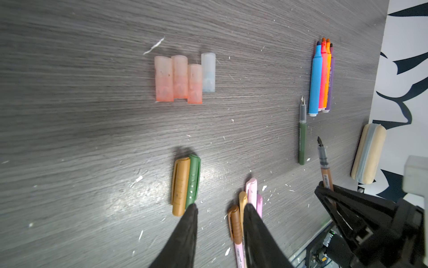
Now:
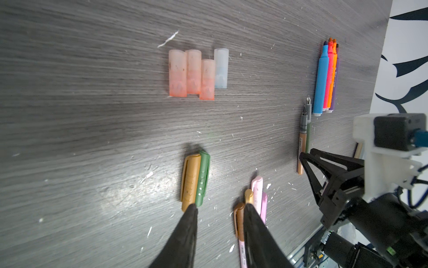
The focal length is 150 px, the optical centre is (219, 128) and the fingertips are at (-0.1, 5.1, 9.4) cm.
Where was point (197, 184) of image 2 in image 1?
[188, 187]
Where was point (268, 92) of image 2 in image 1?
[259, 94]
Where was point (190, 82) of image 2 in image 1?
[177, 87]
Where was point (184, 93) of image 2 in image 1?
[171, 98]
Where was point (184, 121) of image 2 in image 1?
[173, 125]
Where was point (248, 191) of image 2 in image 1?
[243, 193]
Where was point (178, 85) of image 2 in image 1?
[164, 90]
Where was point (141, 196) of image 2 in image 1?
[131, 200]
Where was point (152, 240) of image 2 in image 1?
[144, 244]
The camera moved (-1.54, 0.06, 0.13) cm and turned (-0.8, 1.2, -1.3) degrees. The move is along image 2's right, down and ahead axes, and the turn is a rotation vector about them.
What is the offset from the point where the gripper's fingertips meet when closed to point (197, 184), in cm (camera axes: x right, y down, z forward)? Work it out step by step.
Match in image 1: (188, 187)
Lens distortion: small, but non-square pixels can throw off triangulation
Depth by eye ≈ 16.0 cm
Right of the camera ≈ -2.3 cm
Down from the camera ≈ 5.7 cm
From the fingertips = (right, down, depth) − fingertips = (-2.3, 5.7, 16.0) − (-0.1, 5.1, 9.4) = (-2.2, 0.6, 6.6) cm
If I closed now, would that point be between the fingertips? no
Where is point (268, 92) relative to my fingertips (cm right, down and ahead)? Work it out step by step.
Match in image 1: (259, 94)
Lens distortion: small
Without the rotation = (259, 94) rotated by (0.8, -1.2, 1.3) degrees = (257, 93)
Disparity in x = 257 − 268 = -11 px
Pixels from centre = 257 − 219 = 38 px
Depth = (focal length × move right − pixels from centre × move ahead) ÷ disparity = (150 × (-1.54) − 38 × 0.13) ÷ (-11) = (-231 − 4.94) ÷ (-11) = -235.94 ÷ (-11) = 21.4 cm
Right of the camera ≈ 7.0 cm
Down from the camera ≈ -4.8 cm
From the fingertips = (right, down, depth) − fingertips = (7.0, -4.8, 21.4) − (-0.1, 5.1, 9.4) = (7.1, -9.9, 12.0) cm
If I closed now, would that point be between the fingertips? no
